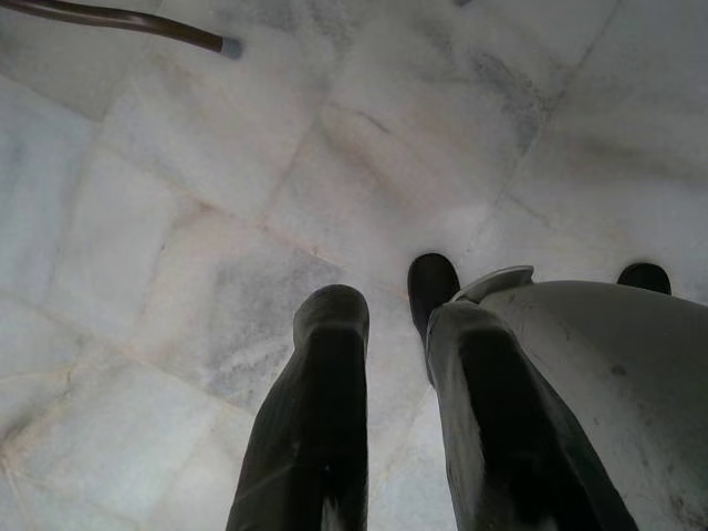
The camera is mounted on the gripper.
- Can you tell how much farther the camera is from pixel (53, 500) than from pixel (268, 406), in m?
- Approximately 0.612 meters
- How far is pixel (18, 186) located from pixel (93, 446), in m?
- Approximately 0.413 meters
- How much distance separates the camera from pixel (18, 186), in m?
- Approximately 0.665 meters
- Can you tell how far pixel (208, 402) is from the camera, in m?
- Approximately 0.662 meters
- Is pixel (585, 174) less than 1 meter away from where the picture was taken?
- Yes
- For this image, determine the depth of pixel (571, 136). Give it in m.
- Approximately 0.611 meters
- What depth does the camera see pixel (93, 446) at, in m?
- Approximately 0.677 meters
